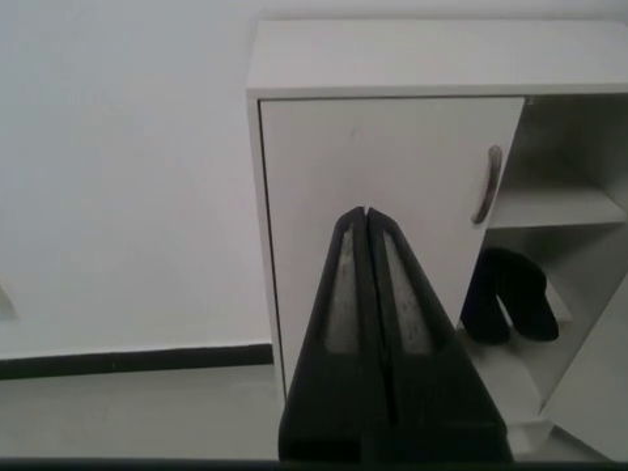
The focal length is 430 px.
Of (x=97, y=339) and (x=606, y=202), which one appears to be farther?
(x=97, y=339)

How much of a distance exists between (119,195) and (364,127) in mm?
456

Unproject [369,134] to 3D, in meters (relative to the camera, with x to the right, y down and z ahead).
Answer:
(0.045, -0.082, 0.346)

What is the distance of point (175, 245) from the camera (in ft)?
2.355

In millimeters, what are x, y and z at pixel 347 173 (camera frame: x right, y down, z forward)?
(28, -53, 366)

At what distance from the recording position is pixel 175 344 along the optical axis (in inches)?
34.13

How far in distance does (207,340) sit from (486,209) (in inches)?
25.43

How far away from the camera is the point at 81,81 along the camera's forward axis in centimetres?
55.3

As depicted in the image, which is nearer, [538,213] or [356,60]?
[356,60]

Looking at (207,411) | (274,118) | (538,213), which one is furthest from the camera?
(207,411)

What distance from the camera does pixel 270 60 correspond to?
0.369 metres

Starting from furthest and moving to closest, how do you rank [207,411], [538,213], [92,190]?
[207,411] > [92,190] > [538,213]

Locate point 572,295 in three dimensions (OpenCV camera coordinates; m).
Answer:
(0.386, 0.089, 0.623)

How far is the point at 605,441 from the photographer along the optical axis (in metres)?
0.636

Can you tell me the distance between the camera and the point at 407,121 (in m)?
0.344

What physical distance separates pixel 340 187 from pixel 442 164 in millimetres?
92

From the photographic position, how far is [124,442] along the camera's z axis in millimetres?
804

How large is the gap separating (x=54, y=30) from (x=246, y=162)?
272mm

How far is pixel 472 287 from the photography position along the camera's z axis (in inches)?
25.85

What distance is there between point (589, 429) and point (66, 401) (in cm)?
94.6

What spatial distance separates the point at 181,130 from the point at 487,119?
1.355 feet

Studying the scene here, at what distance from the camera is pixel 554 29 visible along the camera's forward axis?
1.612 ft

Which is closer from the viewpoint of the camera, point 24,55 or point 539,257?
point 24,55
